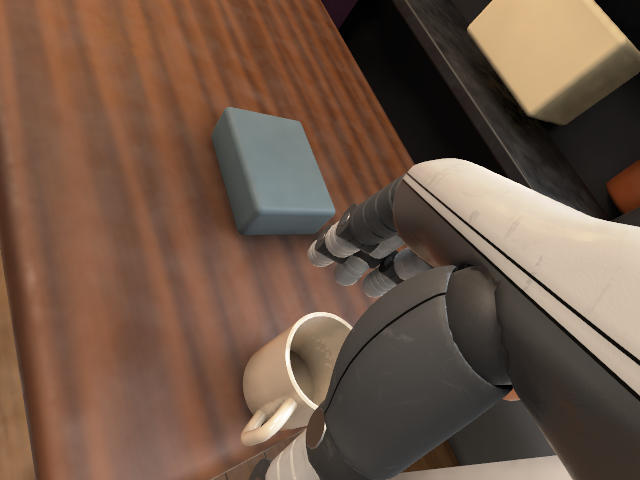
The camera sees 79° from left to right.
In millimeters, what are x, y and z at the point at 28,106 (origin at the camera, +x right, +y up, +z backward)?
(-304, 139, -407)

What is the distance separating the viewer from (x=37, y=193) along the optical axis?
1.210ft

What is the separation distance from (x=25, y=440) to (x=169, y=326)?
29.78 inches

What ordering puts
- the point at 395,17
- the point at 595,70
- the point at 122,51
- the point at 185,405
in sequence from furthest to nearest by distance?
the point at 395,17 → the point at 595,70 → the point at 122,51 → the point at 185,405

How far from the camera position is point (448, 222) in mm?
120

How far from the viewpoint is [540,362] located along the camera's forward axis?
0.08 metres

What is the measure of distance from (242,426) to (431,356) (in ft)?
1.05

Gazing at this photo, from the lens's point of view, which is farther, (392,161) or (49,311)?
(392,161)

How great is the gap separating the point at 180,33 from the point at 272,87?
0.16 m

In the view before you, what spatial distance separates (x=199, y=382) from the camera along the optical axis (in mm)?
365

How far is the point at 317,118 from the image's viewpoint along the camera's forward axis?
0.70 m

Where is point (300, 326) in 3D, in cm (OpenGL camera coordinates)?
(-1.9, -8.2, -37.1)

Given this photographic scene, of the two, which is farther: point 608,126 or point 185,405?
point 608,126

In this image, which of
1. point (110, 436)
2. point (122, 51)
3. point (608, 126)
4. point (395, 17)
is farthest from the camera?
point (395, 17)

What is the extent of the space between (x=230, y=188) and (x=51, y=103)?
20.8cm

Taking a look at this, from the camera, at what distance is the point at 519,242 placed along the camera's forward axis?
9.4 cm

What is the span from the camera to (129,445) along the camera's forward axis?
0.31m

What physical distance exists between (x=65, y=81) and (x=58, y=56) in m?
0.04

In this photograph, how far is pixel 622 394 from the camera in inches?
2.54

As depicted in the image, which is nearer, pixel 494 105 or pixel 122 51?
pixel 122 51

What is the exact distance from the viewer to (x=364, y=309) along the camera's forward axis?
0.53 meters

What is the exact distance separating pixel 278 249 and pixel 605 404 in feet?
1.45

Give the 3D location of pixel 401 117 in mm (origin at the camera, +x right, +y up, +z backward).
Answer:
(234, 352, -1122)
